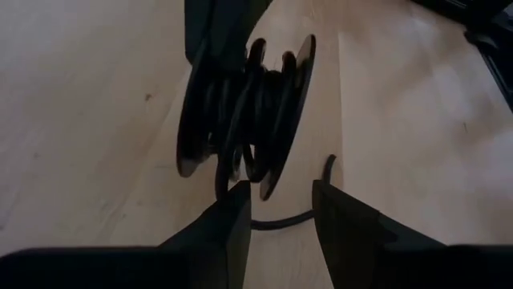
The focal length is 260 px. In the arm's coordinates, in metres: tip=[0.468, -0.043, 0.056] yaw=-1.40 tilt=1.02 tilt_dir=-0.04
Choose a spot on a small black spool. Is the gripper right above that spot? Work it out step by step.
Small black spool: at (241, 120)
Spot straight below the gripper: (249, 228)
Error right in the picture: about -0.025 m
Error up in the picture: about 0.013 m
Picture right, in the arm's axes = (cos(yaw), sin(yaw)) = (cos(-1.40), sin(-1.40)) = (0.170, -0.985)
Picture up, in the arm's axes = (-sin(yaw), cos(yaw)) = (0.985, 0.170)
Move = error right * picture right + error up * picture up = -0.025 * (0.170, -0.985) + 0.013 * (0.985, 0.170) = (0.009, 0.027) m
Goal = tip + move = (0.468, -0.043) + (0.009, 0.027) = (0.477, -0.016) m
Length of the move = sqrt(0.009^2 + 0.027^2) = 0.028 m
Lined up (within 0.02 m)? 0.028 >= 0.02, so no
